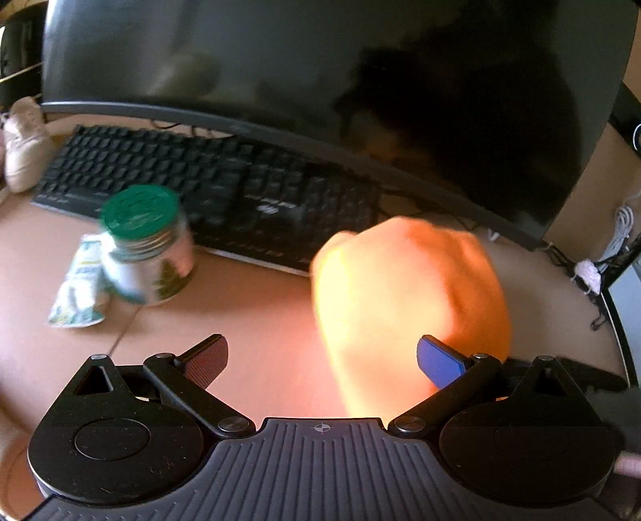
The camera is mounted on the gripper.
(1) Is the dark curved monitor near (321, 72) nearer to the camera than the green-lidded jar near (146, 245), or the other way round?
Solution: That would be the green-lidded jar.
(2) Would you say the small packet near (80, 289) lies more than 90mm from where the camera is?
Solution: yes
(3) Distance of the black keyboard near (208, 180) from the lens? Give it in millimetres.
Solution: Depth: 288mm.
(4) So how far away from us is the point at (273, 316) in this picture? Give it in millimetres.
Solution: About 255mm from the camera.
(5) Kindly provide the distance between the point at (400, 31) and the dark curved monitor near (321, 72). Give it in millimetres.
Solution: They're about 83mm apart.
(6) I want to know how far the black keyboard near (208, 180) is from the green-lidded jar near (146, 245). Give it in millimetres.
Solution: It comes to 132mm.
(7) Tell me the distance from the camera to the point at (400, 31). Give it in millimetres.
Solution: 191mm from the camera.
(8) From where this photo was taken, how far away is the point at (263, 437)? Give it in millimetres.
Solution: Depth: 56mm.
